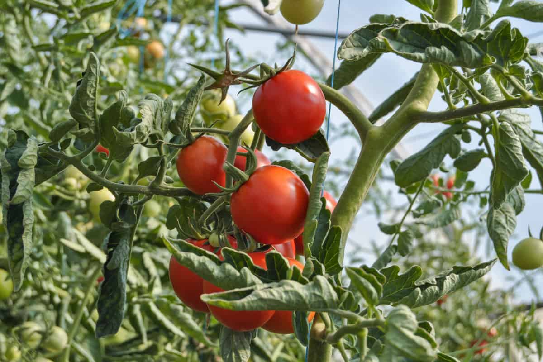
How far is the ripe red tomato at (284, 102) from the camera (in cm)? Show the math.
Endpoints: (289, 69), (289, 144)
Physical span ≈ 6.0 cm
Span in pixels = 144 - 69 = 75 px
Focal length ≈ 1350 px
Distance = focal length · physical span / span in pixels = 1350 · 6.0 / 75 = 108.0 cm
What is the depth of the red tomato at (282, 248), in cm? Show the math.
Endpoints: (272, 246), (295, 246)
Physical span ≈ 1.9 cm
Span in pixels = 295 - 272 = 23 px
Distance = focal length · physical span / span in pixels = 1350 · 1.9 / 23 = 111.5 cm
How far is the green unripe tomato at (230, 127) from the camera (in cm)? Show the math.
Endpoints: (219, 128), (251, 128)
Physical span ≈ 3.8 cm
Span in pixels = 251 - 219 = 32 px
Distance = focal length · physical span / span in pixels = 1350 · 3.8 / 32 = 160.3 cm
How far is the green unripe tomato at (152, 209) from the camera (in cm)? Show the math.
Endpoints: (144, 208), (161, 208)
Physical span ≈ 2.1 cm
Span in pixels = 161 - 144 = 17 px
Distance = focal length · physical span / span in pixels = 1350 · 2.1 / 17 = 166.8 cm
